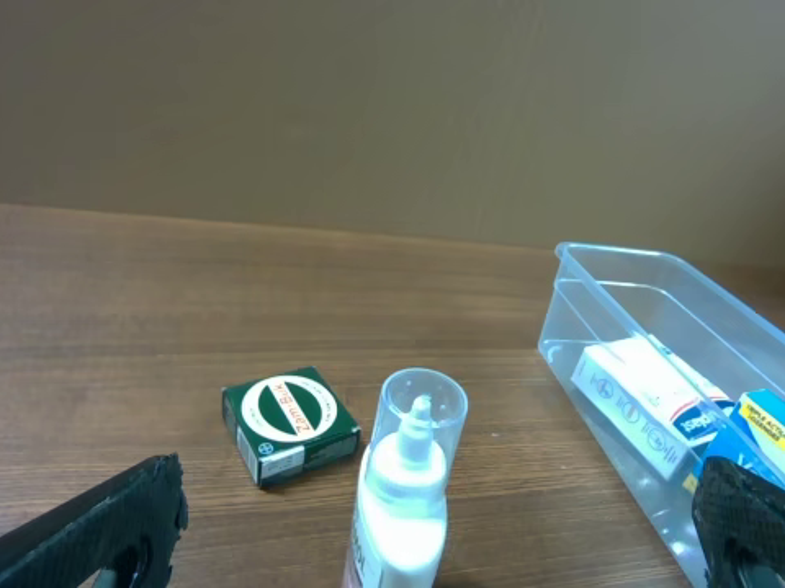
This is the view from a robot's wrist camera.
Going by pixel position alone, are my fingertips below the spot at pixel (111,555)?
no
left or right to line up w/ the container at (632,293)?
right
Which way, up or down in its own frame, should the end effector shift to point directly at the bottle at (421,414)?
down
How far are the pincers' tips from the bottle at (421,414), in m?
approximately 0.081 meters
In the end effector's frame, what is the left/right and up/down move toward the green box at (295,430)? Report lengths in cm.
8.4 centimeters to the left, 13.4 centimeters down
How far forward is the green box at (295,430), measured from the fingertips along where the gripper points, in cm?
approximately 17.1 centimeters
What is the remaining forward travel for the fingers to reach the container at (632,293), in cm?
approximately 36.8 centimeters
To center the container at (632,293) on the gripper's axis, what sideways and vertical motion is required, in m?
0.175 meters to the right, 0.141 meters down
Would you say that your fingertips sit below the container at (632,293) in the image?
yes
